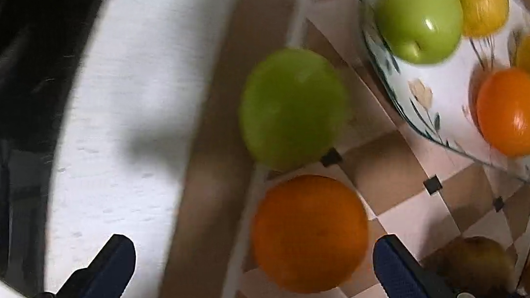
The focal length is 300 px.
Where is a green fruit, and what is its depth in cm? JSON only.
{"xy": [294, 106], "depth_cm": 13.0}
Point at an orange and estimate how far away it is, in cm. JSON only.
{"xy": [311, 229], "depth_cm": 13.3}
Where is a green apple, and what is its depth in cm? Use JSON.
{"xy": [419, 16], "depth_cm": 12.6}
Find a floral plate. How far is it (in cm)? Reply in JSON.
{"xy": [435, 97], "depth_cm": 17.5}
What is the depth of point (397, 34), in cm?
13.8
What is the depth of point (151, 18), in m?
0.174
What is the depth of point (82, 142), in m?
0.172
